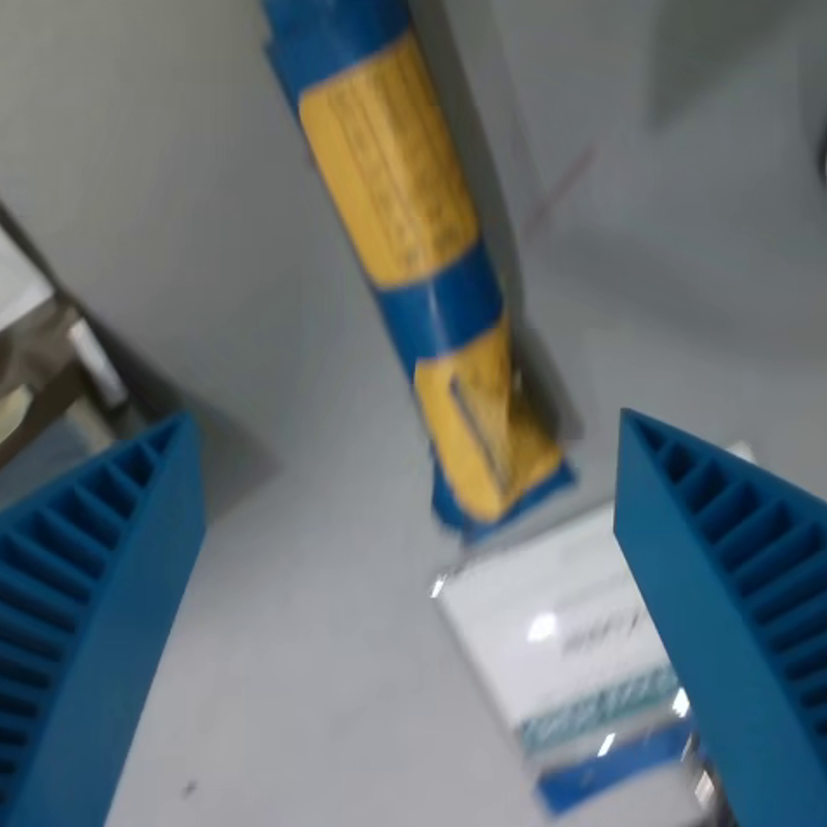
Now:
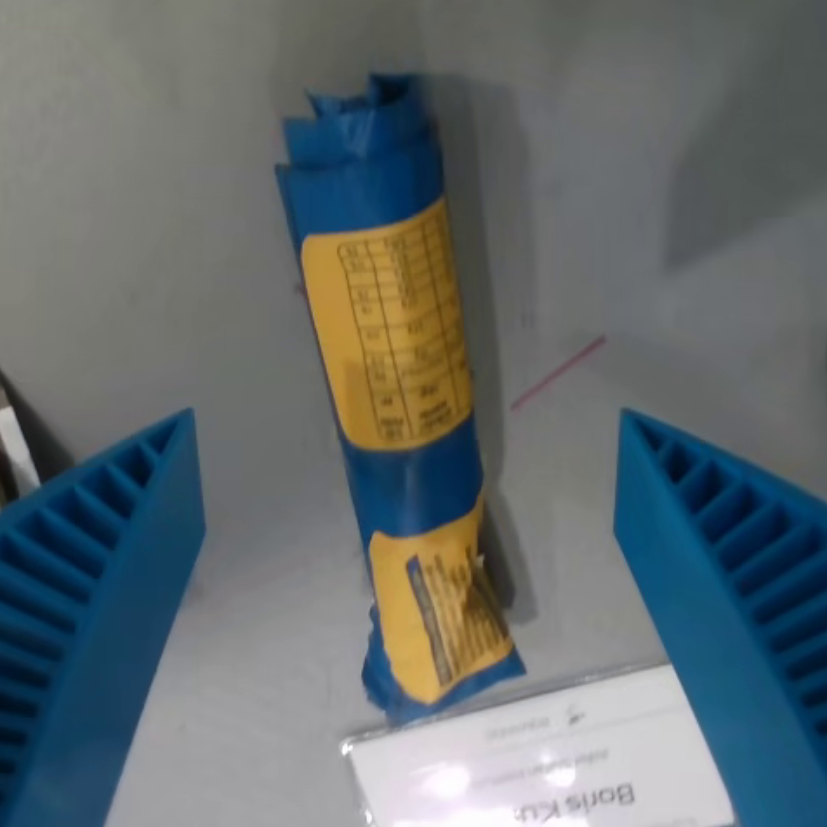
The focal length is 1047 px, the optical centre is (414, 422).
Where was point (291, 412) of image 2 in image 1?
[323, 280]
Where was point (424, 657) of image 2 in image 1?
[482, 474]
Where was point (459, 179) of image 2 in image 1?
[429, 28]
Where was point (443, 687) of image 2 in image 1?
[504, 500]
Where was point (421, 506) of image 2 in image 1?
[449, 328]
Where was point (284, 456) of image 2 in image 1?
[325, 322]
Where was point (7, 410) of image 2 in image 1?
[81, 324]
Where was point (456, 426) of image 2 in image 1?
[466, 245]
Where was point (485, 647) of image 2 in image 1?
[536, 455]
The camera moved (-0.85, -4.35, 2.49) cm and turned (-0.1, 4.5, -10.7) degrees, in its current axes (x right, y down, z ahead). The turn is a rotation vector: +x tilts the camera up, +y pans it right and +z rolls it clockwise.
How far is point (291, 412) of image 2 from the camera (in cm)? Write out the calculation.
In image 1: (323, 280)
Lens distortion: small
Corrected for the turn = (323, 280) rotated by (0.1, -4.5, 10.7) degrees = (268, 255)
Parallax in y = 255 - 412 = -157 px
Pixels from centre = 255 - 422 = -167 px
Depth = (focal length · move down - pixels from centre · move ahead) / parallax = (1047 · (-4.35) - (-167) · 2.49) / (-157) = (-4554.45 - (-415.83)) / (-157) = -4138.62 / (-157) = 26.4 cm
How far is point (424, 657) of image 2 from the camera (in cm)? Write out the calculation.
In image 1: (482, 474)
Lens distortion: small
Corrected for the turn = (482, 474) rotated by (0.1, -4.5, 10.7) degrees = (390, 476)
Parallax in y = 476 - 657 = -181 px
Pixels from centre = 476 - 422 = 54 px
Depth = (focal length · move down - pixels from centre · move ahead) / parallax = (1047 · (-4.35) - 54 · 2.49) / (-181) = (-4554.45 - 134.46) / (-181) = -4688.91 / (-181) = 25.9 cm
